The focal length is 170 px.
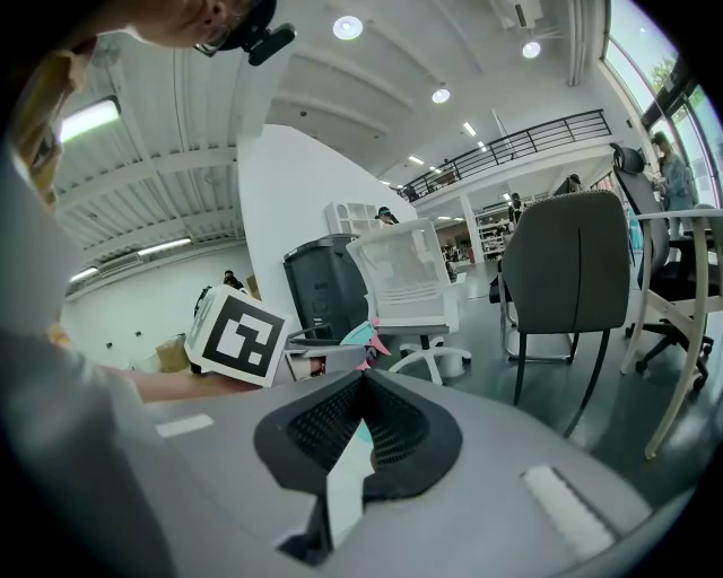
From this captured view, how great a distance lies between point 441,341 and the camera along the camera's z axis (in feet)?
3.780

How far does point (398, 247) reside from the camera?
0.743m

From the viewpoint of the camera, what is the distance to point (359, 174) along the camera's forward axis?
123.80 inches

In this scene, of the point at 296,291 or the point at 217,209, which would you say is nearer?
the point at 296,291

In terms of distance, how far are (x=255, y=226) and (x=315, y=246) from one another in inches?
25.65

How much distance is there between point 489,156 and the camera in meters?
3.336

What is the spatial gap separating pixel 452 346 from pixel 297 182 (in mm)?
2854

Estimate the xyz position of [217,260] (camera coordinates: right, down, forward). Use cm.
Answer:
(-377.2, -69.5, 358.9)

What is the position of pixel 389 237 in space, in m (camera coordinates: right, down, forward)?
(0.111, -0.216, 0.724)

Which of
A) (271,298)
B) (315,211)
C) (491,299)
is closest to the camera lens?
(491,299)

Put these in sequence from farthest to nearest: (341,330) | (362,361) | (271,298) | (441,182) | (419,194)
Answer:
(419,194) > (441,182) > (271,298) > (341,330) > (362,361)

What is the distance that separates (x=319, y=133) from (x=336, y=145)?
861 millimetres

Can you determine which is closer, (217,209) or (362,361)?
(362,361)

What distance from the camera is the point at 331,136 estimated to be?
4.614 metres

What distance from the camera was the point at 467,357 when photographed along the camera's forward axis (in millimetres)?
909

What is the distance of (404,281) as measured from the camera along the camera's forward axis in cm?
81.5

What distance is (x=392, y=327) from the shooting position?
85.1cm

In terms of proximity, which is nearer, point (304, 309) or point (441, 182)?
point (304, 309)

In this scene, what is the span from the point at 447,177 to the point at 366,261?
18.358ft

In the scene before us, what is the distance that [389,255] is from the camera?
2.572 feet

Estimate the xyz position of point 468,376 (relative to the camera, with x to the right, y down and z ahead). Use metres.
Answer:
(0.594, 0.509, 0.816)

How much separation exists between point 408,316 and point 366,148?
7306 millimetres

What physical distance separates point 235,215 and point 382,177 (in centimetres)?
639.5
